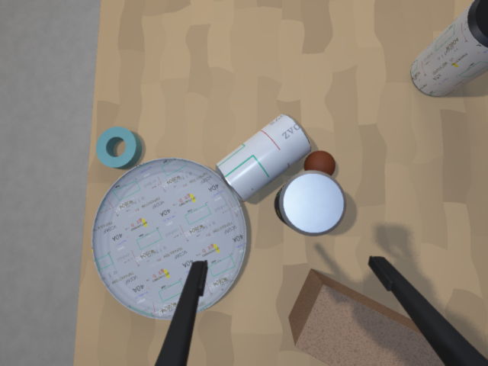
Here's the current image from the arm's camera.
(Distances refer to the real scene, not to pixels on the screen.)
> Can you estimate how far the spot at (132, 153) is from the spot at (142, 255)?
154mm
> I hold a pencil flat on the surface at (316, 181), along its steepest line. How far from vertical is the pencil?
90°
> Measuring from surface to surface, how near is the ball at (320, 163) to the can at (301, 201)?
8mm
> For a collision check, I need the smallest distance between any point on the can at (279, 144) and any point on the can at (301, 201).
14mm
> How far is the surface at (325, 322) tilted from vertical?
90°
